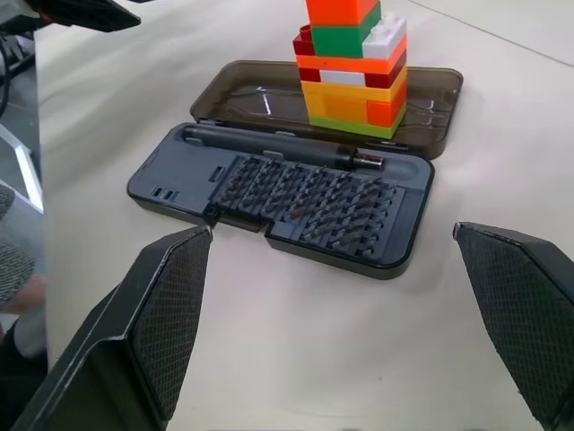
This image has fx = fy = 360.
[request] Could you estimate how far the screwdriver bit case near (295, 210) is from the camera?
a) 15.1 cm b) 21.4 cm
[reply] b
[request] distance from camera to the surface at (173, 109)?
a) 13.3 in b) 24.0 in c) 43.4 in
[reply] a
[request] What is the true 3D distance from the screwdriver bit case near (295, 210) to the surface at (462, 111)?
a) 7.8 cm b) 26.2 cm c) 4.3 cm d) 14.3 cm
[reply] d
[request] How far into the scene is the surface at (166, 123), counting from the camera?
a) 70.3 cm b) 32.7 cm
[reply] b
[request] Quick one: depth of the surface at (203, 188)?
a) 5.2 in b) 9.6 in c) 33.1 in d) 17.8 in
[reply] b
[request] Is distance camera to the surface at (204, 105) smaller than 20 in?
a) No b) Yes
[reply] b
